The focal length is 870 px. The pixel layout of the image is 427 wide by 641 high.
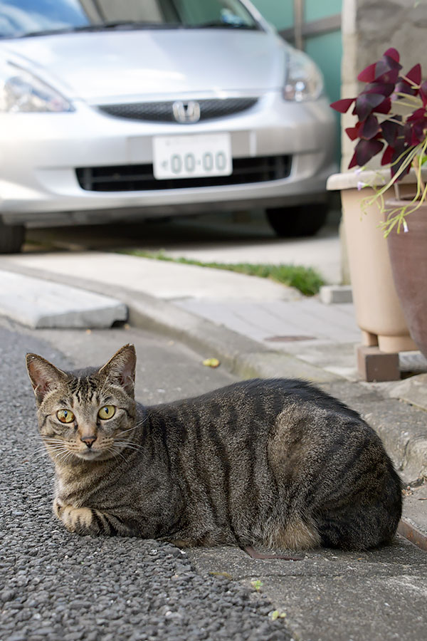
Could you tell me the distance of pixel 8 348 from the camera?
4617 mm

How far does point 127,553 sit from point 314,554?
1.78 ft

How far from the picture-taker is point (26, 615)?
1947 millimetres

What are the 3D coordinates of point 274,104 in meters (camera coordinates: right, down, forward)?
(0.49, -1.72, 6.93)

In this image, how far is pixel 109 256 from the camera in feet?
23.3

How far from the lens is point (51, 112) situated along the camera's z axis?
21.7ft

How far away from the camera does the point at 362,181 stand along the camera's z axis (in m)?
3.43

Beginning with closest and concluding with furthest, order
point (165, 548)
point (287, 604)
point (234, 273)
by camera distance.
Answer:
point (287, 604)
point (165, 548)
point (234, 273)

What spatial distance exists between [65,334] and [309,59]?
3564 mm

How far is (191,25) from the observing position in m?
7.41

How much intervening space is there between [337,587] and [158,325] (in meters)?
3.05

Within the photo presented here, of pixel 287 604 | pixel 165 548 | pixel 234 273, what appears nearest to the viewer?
pixel 287 604

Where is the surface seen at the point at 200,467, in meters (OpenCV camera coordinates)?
(-0.04, 0.45, 2.65)

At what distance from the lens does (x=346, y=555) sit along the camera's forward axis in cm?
249

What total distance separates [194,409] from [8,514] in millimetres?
649

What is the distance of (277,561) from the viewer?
2412 millimetres

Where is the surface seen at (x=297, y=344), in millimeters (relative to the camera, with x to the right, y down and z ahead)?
(414, 118, 4309)

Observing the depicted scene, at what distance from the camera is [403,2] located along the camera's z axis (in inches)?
191

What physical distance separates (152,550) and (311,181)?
204 inches

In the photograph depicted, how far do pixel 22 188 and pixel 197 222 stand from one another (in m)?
3.07

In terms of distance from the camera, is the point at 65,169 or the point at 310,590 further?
the point at 65,169

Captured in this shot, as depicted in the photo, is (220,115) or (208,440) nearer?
(208,440)

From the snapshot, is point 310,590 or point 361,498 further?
point 361,498
